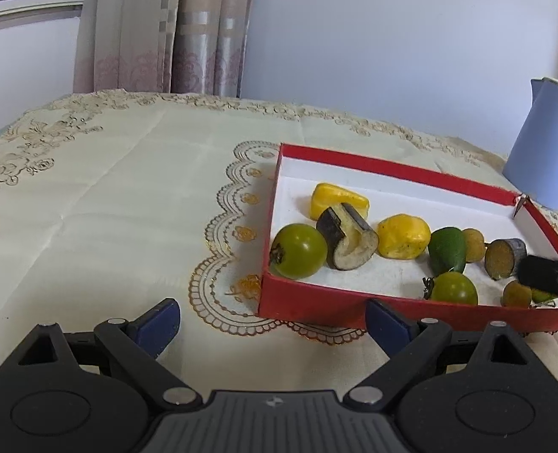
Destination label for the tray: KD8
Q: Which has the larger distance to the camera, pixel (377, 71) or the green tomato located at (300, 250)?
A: pixel (377, 71)
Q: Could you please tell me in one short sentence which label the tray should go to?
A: The tray should go to KD8.
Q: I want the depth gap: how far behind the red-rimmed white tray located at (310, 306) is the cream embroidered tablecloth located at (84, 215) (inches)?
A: 2.2 inches
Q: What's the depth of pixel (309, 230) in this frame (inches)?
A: 7.5 inches
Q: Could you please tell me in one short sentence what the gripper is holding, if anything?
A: The gripper doesn't appear to be holding anything.
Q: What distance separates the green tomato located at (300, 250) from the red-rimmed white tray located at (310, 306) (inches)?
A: 1.4 inches
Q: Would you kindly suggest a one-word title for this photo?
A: Produce
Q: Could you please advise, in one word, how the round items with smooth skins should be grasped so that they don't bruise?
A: Gently
